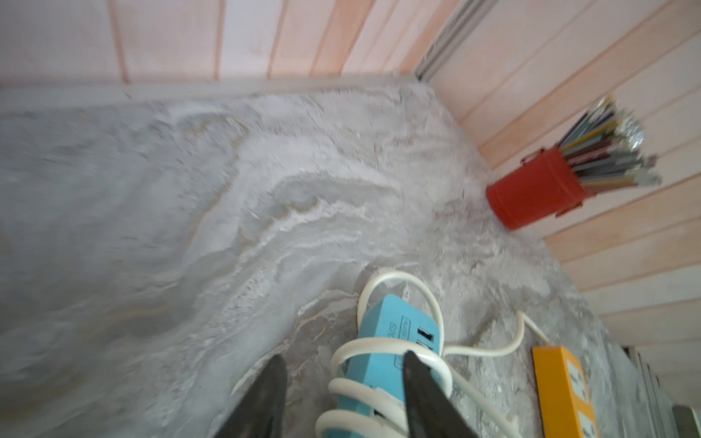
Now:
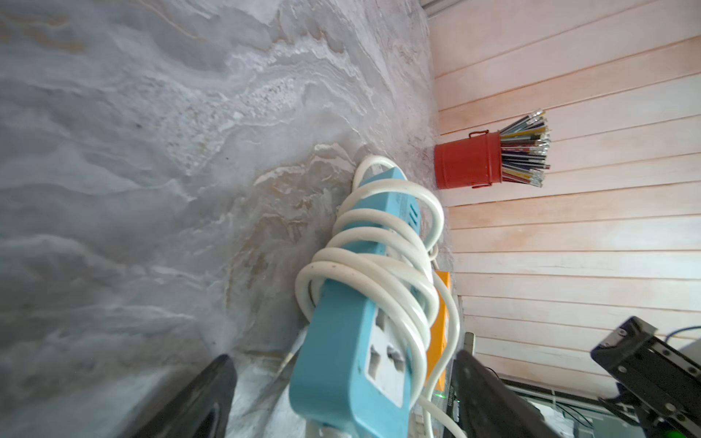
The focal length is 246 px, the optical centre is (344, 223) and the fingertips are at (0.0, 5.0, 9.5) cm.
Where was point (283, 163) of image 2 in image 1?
[262, 353]
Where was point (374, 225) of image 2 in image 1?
[348, 402]
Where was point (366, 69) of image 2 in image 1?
[350, 194]
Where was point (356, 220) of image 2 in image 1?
[336, 394]
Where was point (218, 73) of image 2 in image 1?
[187, 320]
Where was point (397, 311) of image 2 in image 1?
out of view
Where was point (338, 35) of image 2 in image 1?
[308, 193]
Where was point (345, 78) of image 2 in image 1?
[325, 222]
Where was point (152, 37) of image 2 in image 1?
[132, 334]
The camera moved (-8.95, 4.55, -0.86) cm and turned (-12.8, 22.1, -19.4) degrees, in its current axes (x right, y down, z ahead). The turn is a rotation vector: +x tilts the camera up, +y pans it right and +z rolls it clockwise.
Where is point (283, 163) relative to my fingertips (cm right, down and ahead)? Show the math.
Match in image 1: (262, 353)
Lens distortion: small
With the camera's turn undone = (262, 353) rotated by (12.8, -22.1, 19.4) degrees = (108, 257)
Disparity in x = 108 - 283 = -175 px
Pixels from centre = 108 - 344 = -236 px
Depth = (focal length × move right - pixels from centre × move ahead) / disparity = (246 × (-8.95) - (-236) × (-0.86)) / (-175) = (-2201.7 - 202.96) / (-175) = -2404.66 / (-175) = 13.7 cm
Right of the camera ≈ -3.4 cm
Down from the camera ≈ -3.1 cm
Offset = (right, down, depth) - fingertips = (-3.4, -3.1, 13.7) - (0.0, 5.0, 9.5) = (-3.4, -8.1, 4.2) cm
Between the fingers? no
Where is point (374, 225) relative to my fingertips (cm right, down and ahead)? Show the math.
Match in image 1: (348, 402)
Lens distortion: small
With the camera's turn undone = (348, 402) rotated by (12.8, -22.1, 19.4) degrees = (204, 319)
Disparity in x = 204 - 374 = -170 px
Pixels from centre = 204 - 344 = -140 px
Depth = (focal length × move right - pixels from centre × move ahead) / disparity = (246 × (-8.95) - (-140) × (-0.86)) / (-170) = (-2201.7 - 120.4) / (-170) = -2322.1 / (-170) = 13.7 cm
Right of the camera = (x - centre x) × depth / focal length = (374 - 344) × 13.7 / 246 = 1.7 cm
Down from the camera = (y - centre y) × depth / focal length = (225 - 223) × 13.7 / 246 = 0.1 cm
Offset = (right, down, depth) - fingertips = (1.7, 0.1, 13.7) - (0.0, 5.0, 9.5) = (1.7, -4.9, 4.2) cm
Between the fingers? no
